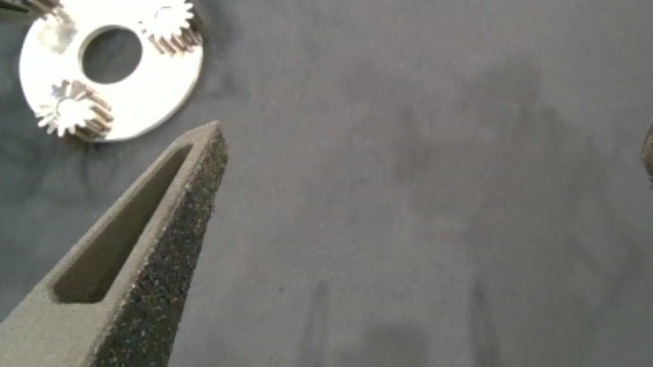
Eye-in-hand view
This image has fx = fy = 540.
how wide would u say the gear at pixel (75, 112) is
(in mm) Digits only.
38
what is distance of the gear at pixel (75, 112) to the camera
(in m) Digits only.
0.400
